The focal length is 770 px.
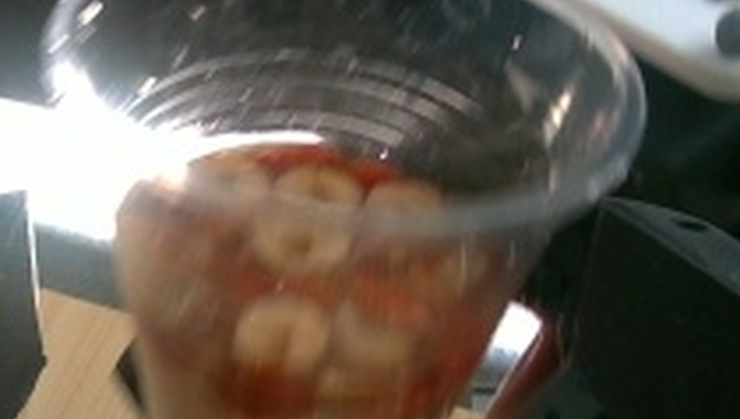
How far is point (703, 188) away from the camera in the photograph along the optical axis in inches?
5.86

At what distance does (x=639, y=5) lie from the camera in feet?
0.466

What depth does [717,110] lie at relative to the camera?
13.9 cm

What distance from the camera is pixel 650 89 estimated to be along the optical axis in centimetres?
14.8

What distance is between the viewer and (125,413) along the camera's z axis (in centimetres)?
36.4

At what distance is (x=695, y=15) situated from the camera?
139mm

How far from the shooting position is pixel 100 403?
36.6cm

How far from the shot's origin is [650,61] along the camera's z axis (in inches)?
5.59
